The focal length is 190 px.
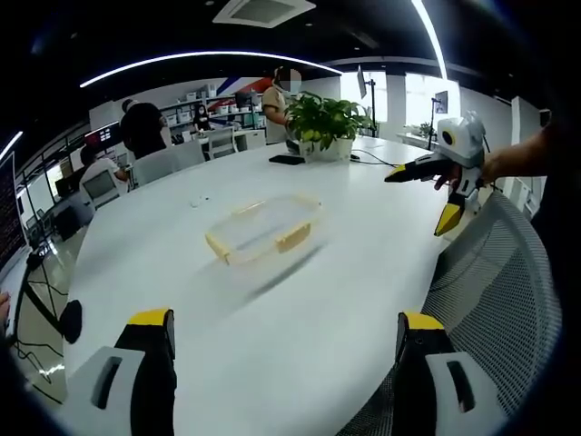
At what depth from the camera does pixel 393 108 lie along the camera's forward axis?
4014 millimetres

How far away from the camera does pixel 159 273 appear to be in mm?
284

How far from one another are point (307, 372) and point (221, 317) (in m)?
0.129

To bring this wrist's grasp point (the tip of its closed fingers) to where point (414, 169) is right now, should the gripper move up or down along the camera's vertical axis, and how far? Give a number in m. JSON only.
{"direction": "up", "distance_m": 0.143}

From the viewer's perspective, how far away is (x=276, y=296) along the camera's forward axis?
248mm

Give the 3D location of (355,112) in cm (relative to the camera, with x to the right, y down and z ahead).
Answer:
(30.0, -49.9, 70.8)

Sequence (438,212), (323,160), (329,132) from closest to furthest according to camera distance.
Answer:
1. (438,212)
2. (329,132)
3. (323,160)

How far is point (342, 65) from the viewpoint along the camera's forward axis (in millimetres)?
4302

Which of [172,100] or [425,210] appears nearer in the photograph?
[425,210]

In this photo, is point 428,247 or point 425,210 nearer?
point 428,247

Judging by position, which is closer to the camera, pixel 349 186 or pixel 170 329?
pixel 170 329

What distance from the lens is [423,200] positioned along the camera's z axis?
1.544 ft

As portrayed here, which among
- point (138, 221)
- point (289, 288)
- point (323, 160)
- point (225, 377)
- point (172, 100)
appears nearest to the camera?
point (225, 377)

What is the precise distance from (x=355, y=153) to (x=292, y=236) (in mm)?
902

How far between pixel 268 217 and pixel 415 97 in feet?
18.850

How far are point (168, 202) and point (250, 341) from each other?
1.847 ft

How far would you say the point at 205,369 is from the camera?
0.156 meters

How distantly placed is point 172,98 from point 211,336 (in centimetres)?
650.0

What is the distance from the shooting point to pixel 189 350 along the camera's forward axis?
174 millimetres

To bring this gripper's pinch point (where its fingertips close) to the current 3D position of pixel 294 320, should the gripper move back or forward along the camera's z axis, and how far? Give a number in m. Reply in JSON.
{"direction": "forward", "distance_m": 0.092}

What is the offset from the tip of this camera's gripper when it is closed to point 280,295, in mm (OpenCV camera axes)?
(-7, 46, 126)

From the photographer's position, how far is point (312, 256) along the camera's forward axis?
31.3 cm

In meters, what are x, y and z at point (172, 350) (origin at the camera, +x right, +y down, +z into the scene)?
(-0.061, 0.066, 0.071)

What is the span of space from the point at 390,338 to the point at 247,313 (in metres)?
0.184

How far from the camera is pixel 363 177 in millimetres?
632

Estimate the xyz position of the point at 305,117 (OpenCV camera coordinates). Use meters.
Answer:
(0.076, -0.462, 0.736)

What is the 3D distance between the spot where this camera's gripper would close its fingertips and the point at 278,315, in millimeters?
117
